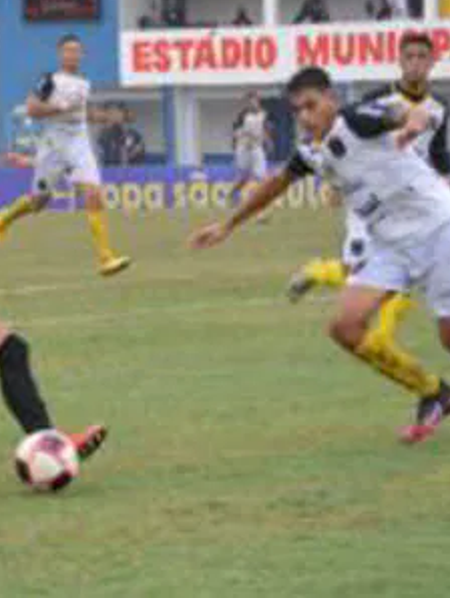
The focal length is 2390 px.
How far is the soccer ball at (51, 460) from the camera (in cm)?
962.5
